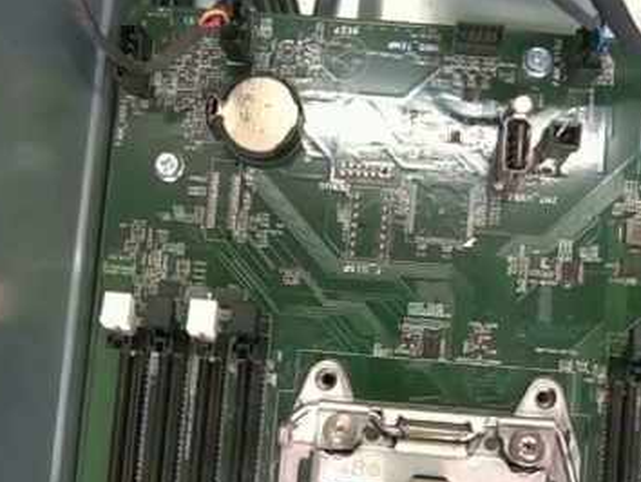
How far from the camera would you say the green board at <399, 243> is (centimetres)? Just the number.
18.7

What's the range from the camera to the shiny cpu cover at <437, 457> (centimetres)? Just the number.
17.0

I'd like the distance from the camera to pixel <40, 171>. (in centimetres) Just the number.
16.9

